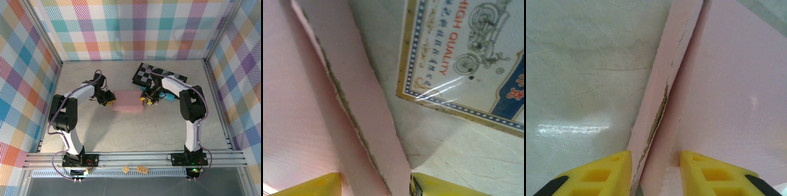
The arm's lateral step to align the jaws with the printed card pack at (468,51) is 2.9cm to the right.
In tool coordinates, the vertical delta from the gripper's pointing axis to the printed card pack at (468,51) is 6.4cm up.
